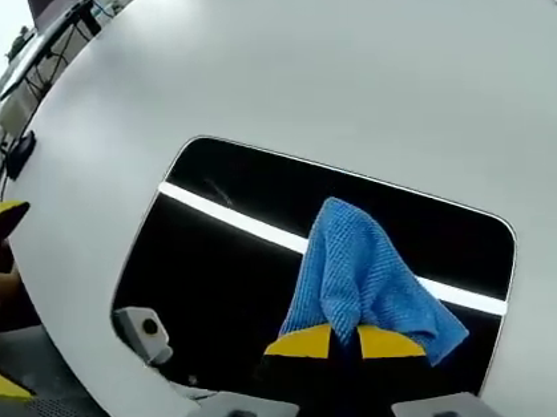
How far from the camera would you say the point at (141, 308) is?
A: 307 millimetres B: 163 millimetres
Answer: B
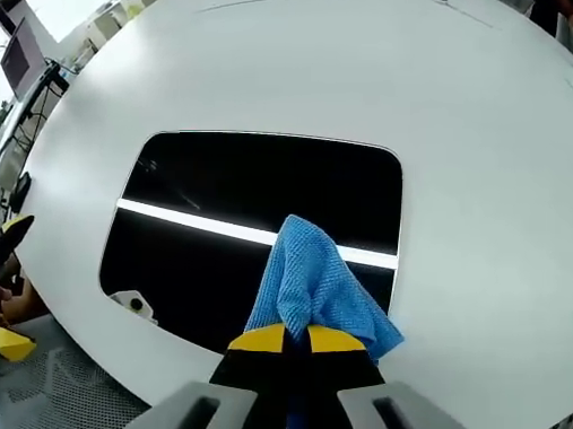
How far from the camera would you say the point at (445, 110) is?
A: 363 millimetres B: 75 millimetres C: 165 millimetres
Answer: C
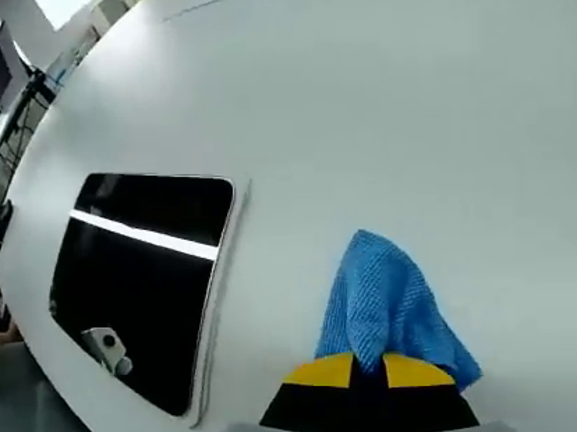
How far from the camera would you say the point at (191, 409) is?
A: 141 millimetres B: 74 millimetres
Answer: A
